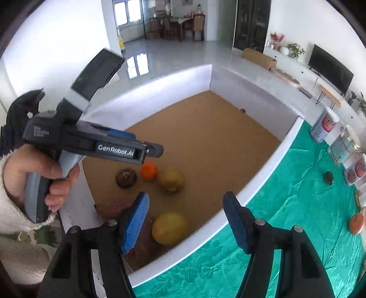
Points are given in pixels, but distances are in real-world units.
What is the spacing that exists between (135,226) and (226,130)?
288mm

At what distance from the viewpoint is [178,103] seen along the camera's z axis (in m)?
0.366

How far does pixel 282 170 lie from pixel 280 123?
11.0 centimetres

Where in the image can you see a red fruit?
(356, 224)

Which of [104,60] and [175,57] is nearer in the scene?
[104,60]

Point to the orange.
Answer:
(148, 171)

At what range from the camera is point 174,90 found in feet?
1.084

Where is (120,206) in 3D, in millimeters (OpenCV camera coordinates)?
(-103, 78, 198)

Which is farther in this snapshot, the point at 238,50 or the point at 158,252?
the point at 238,50

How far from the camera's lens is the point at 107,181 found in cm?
24.6

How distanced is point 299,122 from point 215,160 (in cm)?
19.7

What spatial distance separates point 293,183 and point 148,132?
353 millimetres

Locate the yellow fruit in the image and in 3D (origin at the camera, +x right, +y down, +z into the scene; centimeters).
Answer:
(169,228), at (-2.0, 9.6, 17.3)

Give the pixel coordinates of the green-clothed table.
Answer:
[297, 206]

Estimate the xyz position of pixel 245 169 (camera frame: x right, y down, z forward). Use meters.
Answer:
(0.118, 0.023, 0.260)

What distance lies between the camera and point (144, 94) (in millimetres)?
281

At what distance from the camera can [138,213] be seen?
0.089m

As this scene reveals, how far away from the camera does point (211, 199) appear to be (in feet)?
0.757

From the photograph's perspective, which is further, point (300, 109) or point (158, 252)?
point (300, 109)

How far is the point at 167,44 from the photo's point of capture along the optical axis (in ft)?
8.768

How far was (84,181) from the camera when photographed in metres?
0.240
